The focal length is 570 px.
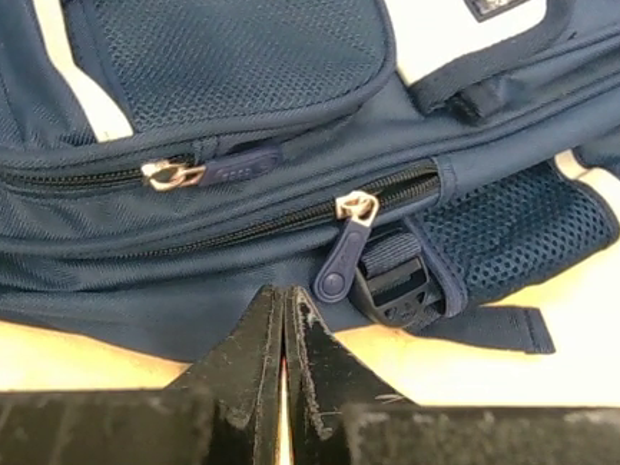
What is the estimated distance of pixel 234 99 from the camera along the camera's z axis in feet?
0.59

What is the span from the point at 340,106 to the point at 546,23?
3.64 inches

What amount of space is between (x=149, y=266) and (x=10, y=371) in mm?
73

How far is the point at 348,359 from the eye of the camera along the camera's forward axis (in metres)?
0.09

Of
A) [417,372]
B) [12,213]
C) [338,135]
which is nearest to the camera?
[12,213]

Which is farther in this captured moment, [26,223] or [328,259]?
[328,259]

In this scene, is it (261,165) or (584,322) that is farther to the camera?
(584,322)

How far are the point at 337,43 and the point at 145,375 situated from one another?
0.475 ft

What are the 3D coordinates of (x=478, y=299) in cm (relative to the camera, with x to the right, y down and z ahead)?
(6.6, 2.6, 22.3)

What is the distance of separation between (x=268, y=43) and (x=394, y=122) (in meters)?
0.06

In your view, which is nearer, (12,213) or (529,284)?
(12,213)

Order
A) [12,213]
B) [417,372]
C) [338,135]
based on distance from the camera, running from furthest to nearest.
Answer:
[417,372] → [338,135] → [12,213]

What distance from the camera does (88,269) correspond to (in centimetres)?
18.6

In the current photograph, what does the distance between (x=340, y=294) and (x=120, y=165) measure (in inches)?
3.58

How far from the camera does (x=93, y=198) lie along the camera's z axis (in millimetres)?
173

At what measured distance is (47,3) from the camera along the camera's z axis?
16.8 centimetres

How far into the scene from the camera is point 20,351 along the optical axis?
0.21m

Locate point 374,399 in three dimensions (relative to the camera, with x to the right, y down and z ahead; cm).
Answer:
(0.9, 2.3, 7.8)

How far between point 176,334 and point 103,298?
0.03m

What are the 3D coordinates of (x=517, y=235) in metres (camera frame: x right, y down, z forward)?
(0.083, 0.001, 0.228)

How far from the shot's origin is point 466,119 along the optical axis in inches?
8.80

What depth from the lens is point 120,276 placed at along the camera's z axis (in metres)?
0.19

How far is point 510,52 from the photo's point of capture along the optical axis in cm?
21.5
